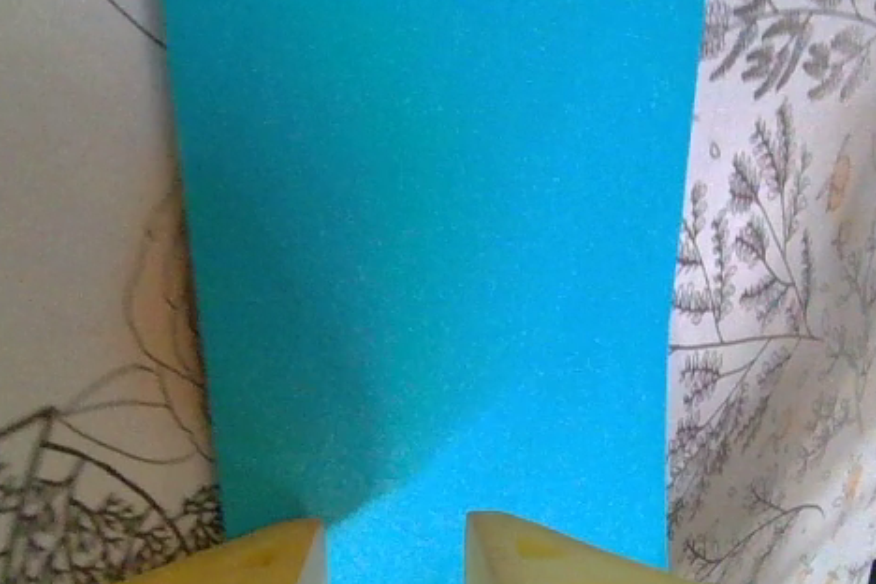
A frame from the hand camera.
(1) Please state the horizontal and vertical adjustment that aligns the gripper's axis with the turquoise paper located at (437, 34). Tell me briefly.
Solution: Go 5 millimeters right and 61 millimeters up.
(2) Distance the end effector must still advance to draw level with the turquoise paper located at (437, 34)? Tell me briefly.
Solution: 21 millimeters ahead.
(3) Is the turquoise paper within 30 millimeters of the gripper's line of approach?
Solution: no
